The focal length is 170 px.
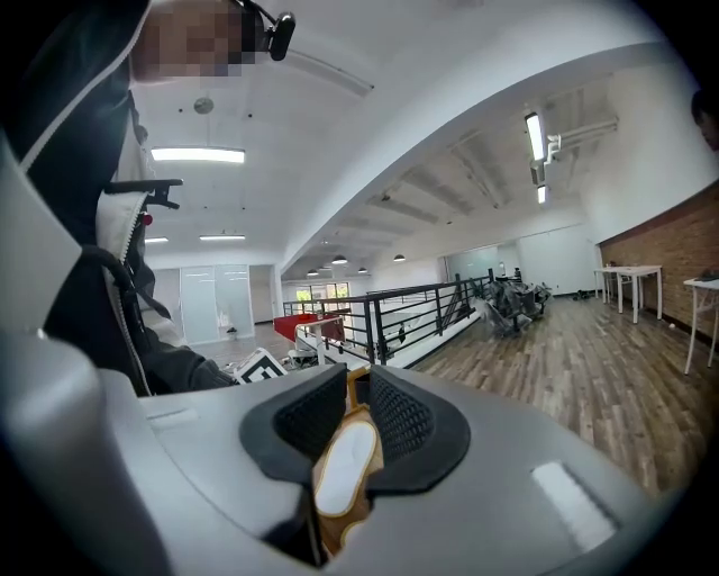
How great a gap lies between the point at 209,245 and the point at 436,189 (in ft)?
22.234

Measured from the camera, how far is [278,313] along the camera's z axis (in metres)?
5.144

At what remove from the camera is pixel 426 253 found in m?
5.927

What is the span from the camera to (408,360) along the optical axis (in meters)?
2.066

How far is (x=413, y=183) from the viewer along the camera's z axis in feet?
11.960

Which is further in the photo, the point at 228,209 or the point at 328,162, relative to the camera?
the point at 228,209

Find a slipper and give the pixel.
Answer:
(345,466)

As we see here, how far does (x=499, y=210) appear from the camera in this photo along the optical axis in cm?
444.0

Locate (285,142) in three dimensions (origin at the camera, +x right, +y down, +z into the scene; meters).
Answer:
(-1.237, -2.298, 2.231)

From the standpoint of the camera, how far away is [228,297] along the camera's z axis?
447.4cm

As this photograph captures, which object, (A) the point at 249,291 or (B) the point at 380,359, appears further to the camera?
(A) the point at 249,291

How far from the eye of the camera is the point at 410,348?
243.6cm

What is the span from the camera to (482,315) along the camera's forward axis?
2438mm

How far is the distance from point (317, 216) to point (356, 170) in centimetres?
120.1

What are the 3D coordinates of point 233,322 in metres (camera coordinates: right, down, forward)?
(-4.004, 1.324, 4.540)

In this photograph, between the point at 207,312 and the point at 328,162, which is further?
the point at 207,312

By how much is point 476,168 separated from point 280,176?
166.41 inches

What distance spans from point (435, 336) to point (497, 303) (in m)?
2.461
